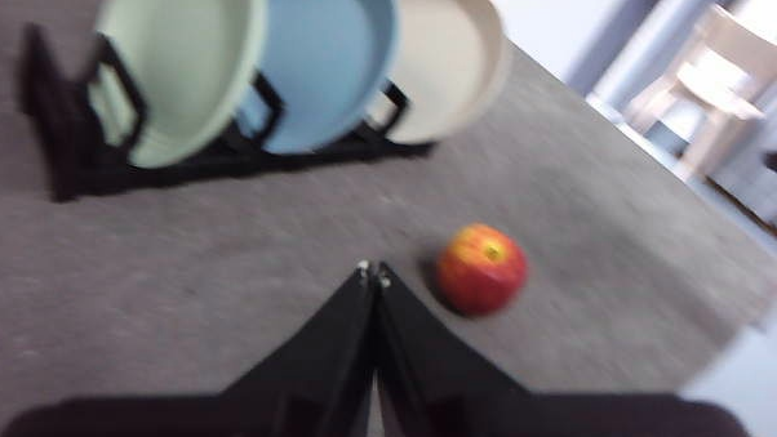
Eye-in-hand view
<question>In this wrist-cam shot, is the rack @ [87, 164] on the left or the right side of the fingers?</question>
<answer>left</answer>
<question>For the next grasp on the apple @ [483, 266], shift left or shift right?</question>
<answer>right</answer>
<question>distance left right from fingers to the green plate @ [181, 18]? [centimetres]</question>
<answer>left: 16.0 centimetres</answer>
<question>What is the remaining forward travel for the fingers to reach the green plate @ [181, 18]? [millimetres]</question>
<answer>approximately 386 millimetres</answer>
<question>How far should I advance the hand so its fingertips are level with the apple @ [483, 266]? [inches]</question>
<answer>approximately 11.9 inches</answer>
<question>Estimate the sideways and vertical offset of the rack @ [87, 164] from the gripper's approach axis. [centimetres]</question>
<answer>left: 21.1 centimetres; down: 8.0 centimetres</answer>
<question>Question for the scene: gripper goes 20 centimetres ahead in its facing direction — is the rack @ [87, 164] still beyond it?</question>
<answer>yes</answer>
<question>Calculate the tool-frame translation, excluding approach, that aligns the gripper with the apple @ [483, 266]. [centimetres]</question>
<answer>right: 8.9 centimetres; down: 17.2 centimetres</answer>
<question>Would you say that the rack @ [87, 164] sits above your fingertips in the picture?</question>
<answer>yes</answer>
